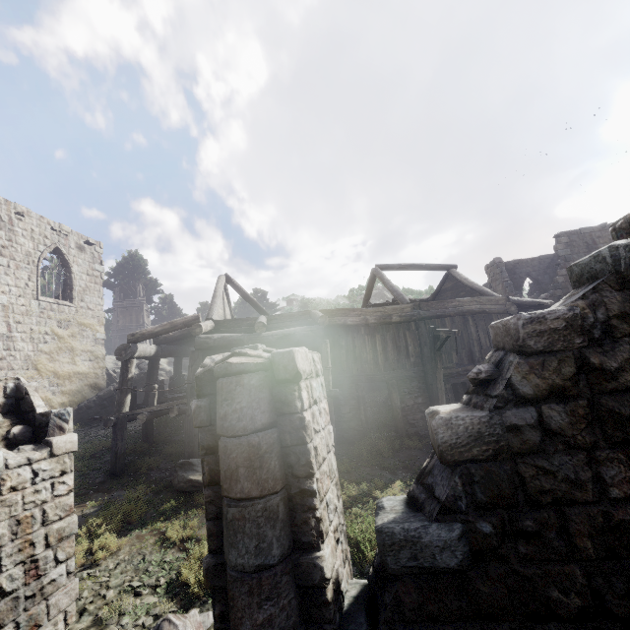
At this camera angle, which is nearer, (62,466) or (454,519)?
(454,519)

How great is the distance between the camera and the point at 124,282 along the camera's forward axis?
44375mm

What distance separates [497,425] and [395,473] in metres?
8.27

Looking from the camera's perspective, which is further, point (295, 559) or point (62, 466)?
point (62, 466)

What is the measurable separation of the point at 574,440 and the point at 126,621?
22.8ft

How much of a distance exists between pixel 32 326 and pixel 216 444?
16.4m

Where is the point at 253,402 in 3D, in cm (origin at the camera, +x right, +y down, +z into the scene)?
(-64, 91, 330)

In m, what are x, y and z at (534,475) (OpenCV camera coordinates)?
(2.11, 1.55, 3.04)

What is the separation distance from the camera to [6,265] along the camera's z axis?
1400 cm

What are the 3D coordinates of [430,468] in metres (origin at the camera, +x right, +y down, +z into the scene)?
(1.36, 1.81, 3.71)

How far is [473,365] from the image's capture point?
46.9 ft

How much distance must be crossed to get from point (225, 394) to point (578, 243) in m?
25.1

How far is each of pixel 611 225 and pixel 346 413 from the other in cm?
1086

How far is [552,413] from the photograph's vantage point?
308 centimetres

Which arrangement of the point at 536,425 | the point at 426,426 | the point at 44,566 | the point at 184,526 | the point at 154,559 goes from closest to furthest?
1. the point at 536,425
2. the point at 44,566
3. the point at 154,559
4. the point at 184,526
5. the point at 426,426

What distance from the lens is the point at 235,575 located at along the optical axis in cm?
304

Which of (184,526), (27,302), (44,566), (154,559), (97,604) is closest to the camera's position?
(44,566)

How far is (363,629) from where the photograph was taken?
3207 mm

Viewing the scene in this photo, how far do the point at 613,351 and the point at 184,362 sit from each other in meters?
36.0

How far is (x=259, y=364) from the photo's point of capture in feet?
11.3

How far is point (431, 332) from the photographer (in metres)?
11.6

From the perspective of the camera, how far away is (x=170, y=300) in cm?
5616
